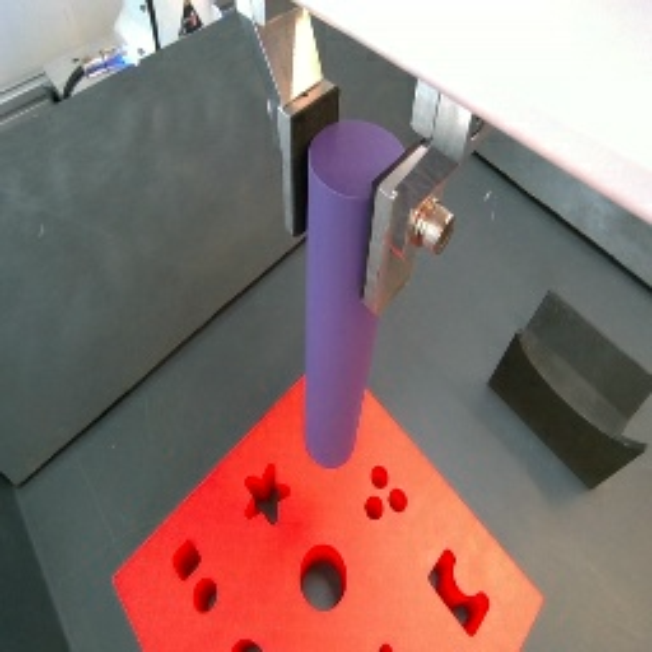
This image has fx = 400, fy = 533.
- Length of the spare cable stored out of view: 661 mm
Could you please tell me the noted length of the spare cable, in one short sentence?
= The spare cable is noted as 661 mm long.
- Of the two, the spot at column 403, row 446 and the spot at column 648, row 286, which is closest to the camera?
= spot at column 403, row 446
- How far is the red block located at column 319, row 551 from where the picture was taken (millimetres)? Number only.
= 315
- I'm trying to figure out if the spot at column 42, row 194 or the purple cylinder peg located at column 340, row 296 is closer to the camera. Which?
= purple cylinder peg located at column 340, row 296
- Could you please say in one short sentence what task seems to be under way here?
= The gripper seems to be inserting a cylindrical peg into a matching hole in a plate.
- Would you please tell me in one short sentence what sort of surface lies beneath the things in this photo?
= They are on a plain, dark grey, flat surface.
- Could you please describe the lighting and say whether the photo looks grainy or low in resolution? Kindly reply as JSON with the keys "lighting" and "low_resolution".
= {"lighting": "bright", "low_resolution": true}
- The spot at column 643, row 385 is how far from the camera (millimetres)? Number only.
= 389
